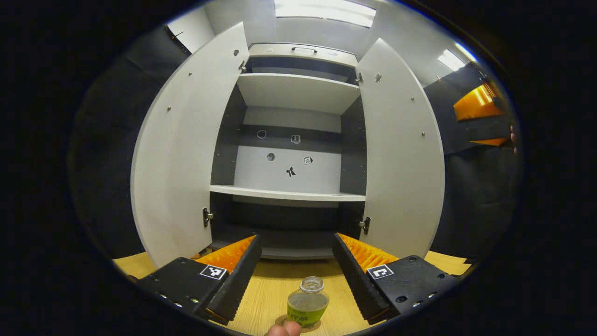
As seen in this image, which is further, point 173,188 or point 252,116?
point 252,116

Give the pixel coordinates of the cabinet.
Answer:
(292, 139)

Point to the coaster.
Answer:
(281, 320)

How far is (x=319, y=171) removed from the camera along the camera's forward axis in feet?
2.197

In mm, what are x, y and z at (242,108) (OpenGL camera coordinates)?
(-256, 303, -567)

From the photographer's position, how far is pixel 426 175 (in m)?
0.204

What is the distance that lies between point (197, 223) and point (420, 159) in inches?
19.68

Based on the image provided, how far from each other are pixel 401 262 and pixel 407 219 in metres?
0.231

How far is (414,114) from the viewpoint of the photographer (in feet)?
0.749

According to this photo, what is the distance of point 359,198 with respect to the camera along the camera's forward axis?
0.399 meters

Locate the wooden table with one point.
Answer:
[270,289]

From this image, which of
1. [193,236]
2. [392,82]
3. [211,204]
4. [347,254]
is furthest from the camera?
[211,204]

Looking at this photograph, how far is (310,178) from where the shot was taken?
664 mm

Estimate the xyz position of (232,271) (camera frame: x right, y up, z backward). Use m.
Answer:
(-0.046, -0.076, -0.071)

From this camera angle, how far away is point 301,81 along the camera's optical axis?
45.0cm

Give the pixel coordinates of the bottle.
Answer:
(307,303)

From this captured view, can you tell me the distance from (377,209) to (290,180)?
1.303ft

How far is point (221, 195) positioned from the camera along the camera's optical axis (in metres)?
0.442

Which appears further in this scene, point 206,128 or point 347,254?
point 206,128

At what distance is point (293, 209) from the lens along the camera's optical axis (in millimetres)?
616

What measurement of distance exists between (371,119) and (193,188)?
0.517 metres
